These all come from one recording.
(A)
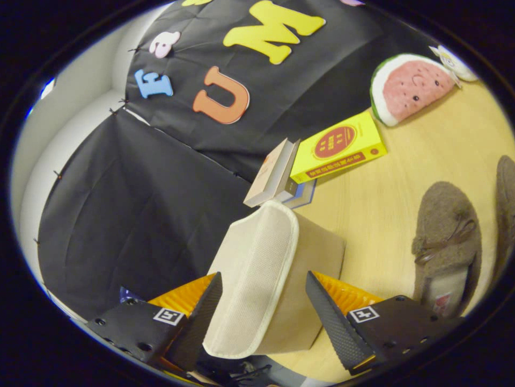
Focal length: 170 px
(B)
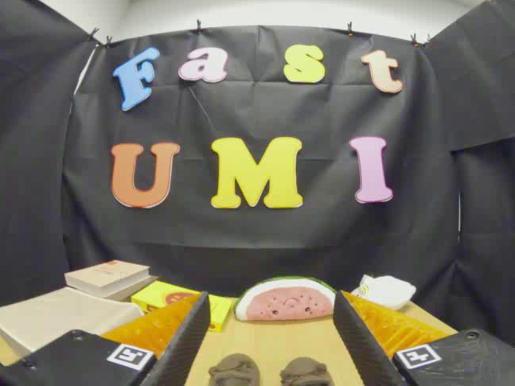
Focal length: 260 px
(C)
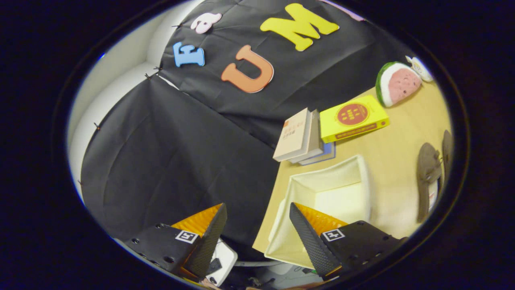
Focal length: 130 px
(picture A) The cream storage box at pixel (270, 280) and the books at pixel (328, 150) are 15.2 in apart.
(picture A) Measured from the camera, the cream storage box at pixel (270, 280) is 6.7 in away.
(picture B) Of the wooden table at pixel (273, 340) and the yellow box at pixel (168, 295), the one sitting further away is the yellow box.
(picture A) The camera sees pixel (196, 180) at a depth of 42.1 in.
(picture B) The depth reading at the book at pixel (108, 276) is 24.5 in.
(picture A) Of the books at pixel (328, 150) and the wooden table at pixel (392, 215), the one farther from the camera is the books.
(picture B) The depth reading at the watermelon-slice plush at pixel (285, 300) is 25.3 in.
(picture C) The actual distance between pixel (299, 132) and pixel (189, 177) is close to 31.1 in.
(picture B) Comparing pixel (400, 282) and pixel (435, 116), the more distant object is pixel (435, 116).
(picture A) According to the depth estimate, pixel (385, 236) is 8.3 in from the camera.
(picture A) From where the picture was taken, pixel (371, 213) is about 10.4 in away.
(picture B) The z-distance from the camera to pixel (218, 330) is 22.8 in.
